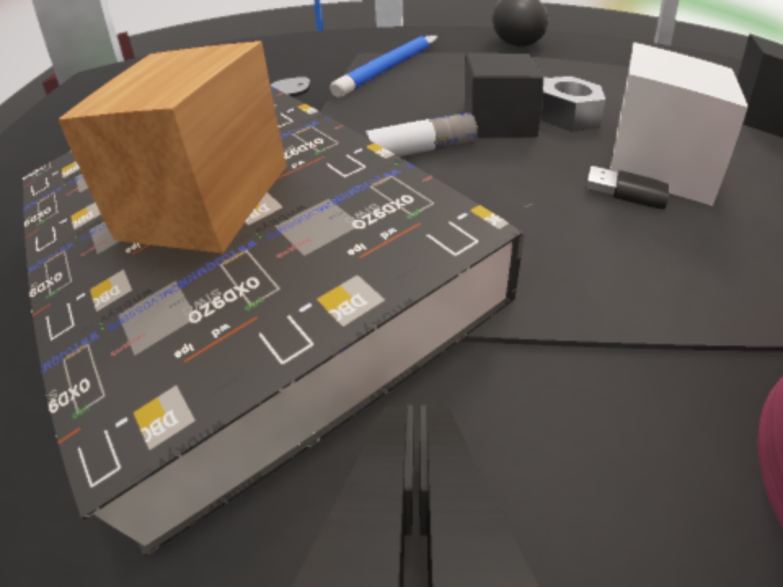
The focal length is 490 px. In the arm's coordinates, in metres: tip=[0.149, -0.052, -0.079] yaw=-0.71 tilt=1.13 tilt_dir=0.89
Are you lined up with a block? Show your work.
Block: pixel (180, 145)
Where the gripper would land, going straight down: (418, 446)
Gap right in the image ≈ -0.057 m
Gap up in the image ≈ 0.043 m
Image right, in the arm's axes = (cos(yaw), sin(yaw)) = (cos(-0.71), sin(-0.71)) = (0.758, -0.652)
Image up, in the arm's axes = (-sin(yaw), cos(yaw)) = (0.652, 0.758)
Move = gap right * image right + gap up * image up = -0.057 * (0.758, -0.652) + 0.043 * (0.652, 0.758) = (-0.015, 0.070) m
New position = tip + move = (0.149, -0.052) + (-0.015, 0.070) = (0.134, 0.018) m
Distance to move = sqrt((-0.015)^2 + 0.070^2) = 0.072 m
Lined up (within 0.02 m)? 0.072 >= 0.02, so no
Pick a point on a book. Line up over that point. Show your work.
Book: pixel (248, 322)
Where the gripper would land, going straight down: (418, 446)
Gap right in the image ≈ -0.041 m
Gap up in the image ≈ 0.017 m
Image right, in the arm's axes = (cos(yaw), sin(yaw)) = (cos(-0.71), sin(-0.71)) = (0.758, -0.652)
Image up, in the arm's axes = (-sin(yaw), cos(yaw)) = (0.652, 0.758)
Move = gap right * image right + gap up * image up = -0.041 * (0.758, -0.652) + 0.017 * (0.652, 0.758) = (-0.020, 0.040) m
New position = tip + move = (0.149, -0.052) + (-0.020, 0.040) = (0.129, -0.012) m
Distance to move = sqrt((-0.020)^2 + 0.040^2) = 0.045 m
Lined up to begin with (within 0.02 m)? 0.045 >= 0.02, so no
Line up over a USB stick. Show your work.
USB stick: pixel (630, 186)
Where the gripper would land, going straight down: (418, 446)
Gap right in the image ≈ 0.086 m
Gap up in the image ≈ 0.103 m
Image right, in the arm's axes = (cos(yaw), sin(yaw)) = (cos(-0.71), sin(-0.71)) = (0.758, -0.652)
Image up, in the arm's axes = (-sin(yaw), cos(yaw)) = (0.652, 0.758)
Move = gap right * image right + gap up * image up = 0.086 * (0.758, -0.652) + 0.103 * (0.652, 0.758) = (0.132, 0.022) m
New position = tip + move = (0.149, -0.052) + (0.132, 0.022) = (0.281, -0.030) m
Distance to move = sqrt(0.132^2 + 0.022^2) = 0.134 m
Lined up to begin with (within 0.02 m)? 0.134 >= 0.02, so no
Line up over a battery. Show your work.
Battery: pixel (426, 134)
Where the gripper would land, going straight down: (418, 446)
Gap right in the image ≈ 0.002 m
Gap up in the image ≈ 0.139 m
Image right, in the arm's axes = (cos(yaw), sin(yaw)) = (cos(-0.71), sin(-0.71)) = (0.758, -0.652)
Image up, in the arm's axes = (-sin(yaw), cos(yaw)) = (0.652, 0.758)
Move = gap right * image right + gap up * image up = 0.002 * (0.758, -0.652) + 0.139 * (0.652, 0.758) = (0.092, 0.104) m
New position = tip + move = (0.149, -0.052) + (0.092, 0.104) = (0.241, 0.052) m
Distance to move = sqrt(0.092^2 + 0.104^2) = 0.139 m
Lined up to begin with (within 0.02 m)? 0.139 >= 0.02, so no
